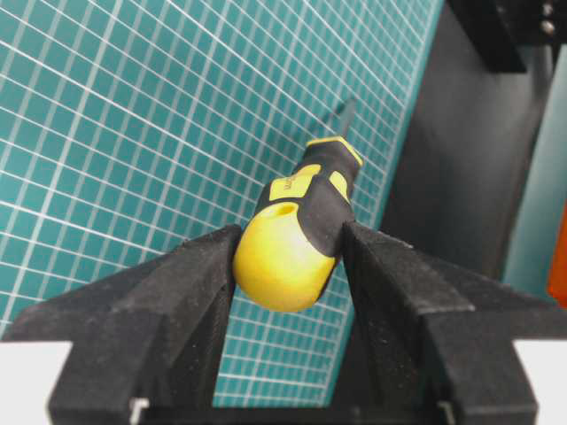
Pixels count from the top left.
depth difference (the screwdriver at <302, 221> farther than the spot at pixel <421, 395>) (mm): 43
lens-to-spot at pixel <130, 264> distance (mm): 242
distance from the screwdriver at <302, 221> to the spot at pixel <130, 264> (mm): 124
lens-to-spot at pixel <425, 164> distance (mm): 426
